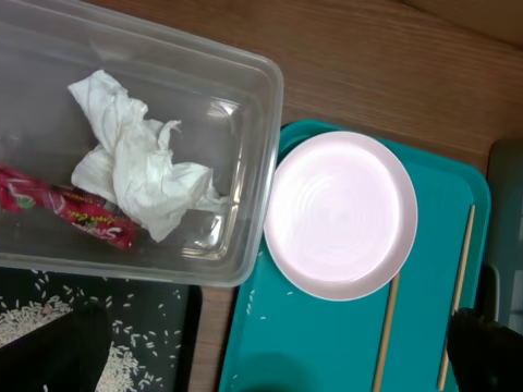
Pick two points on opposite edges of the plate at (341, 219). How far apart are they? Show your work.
Real span ~ 18.7 cm
Edges: (325, 299), (359, 133)
Apparent span = sqrt((359 - 325)**2 + (299 - 133)**2) = 169 px
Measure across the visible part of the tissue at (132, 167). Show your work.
Real span ~ 8.7 cm
Edges: (109, 201), (162, 123)
Apparent span = sqrt((162 - 109)**2 + (201 - 123)**2) = 94 px
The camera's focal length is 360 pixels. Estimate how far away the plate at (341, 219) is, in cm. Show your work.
Depth = focal length * real span / apparent span = 360 * 18.7 / 169 = 39.8 cm
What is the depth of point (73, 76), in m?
0.332
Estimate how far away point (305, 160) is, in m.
0.390
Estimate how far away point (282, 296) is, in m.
0.391
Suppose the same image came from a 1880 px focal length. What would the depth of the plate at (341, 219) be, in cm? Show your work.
Depth = focal length * real span / apparent span = 1880 * 18.7 / 169 = 208.0 cm
